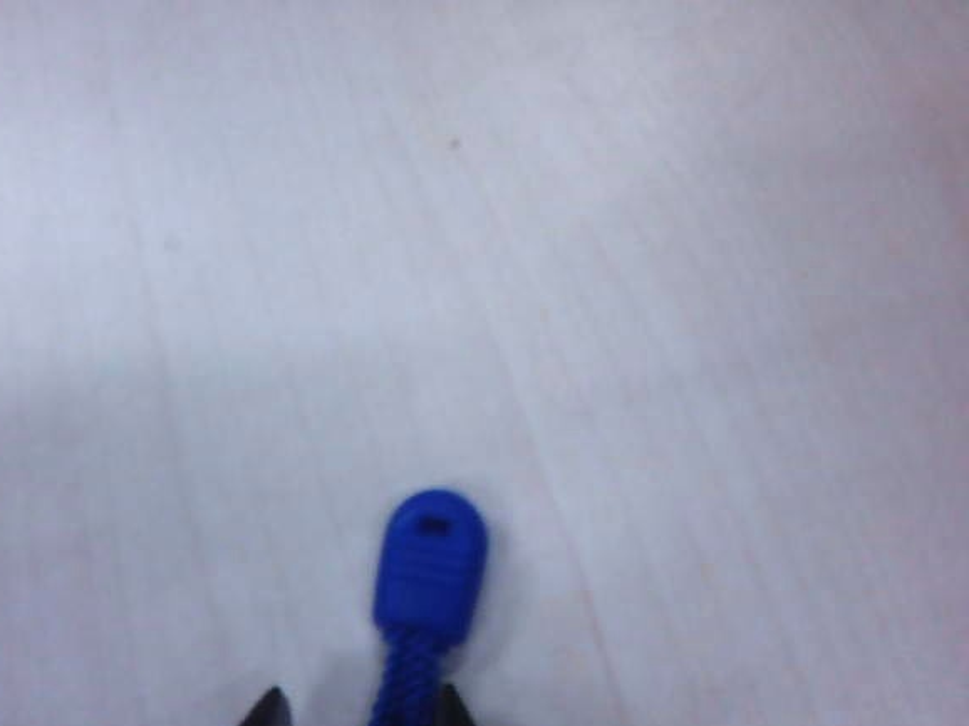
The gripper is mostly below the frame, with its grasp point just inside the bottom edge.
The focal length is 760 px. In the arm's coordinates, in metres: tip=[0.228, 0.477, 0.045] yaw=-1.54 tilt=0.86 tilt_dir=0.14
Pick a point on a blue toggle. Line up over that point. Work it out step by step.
Blue toggle: pixel (430, 562)
Where the gripper would land: (379, 693)
Gap right in the image ≈ 0.007 m
Gap up in the image ≈ 0.017 m
Image right, in the arm's axes = (cos(yaw), sin(yaw)) = (cos(-1.54), sin(-1.54)) = (0.031, -1.000)
Image up, in the arm's axes = (-sin(yaw), cos(yaw)) = (1.000, 0.031)
Move = gap right · image right + gap up · image up = 0.007 · (0.031, -1.000) + 0.017 · (1.000, 0.031) = (0.017, -0.006) m
Goal = tip + move = (0.228, 0.477) + (0.017, -0.006) = (0.245, 0.471) m
Distance to move = √(0.017² + (-0.006)²) = 0.018 m
Lined up already (within 0.02 m)? 0.018 < 0.02, so yes
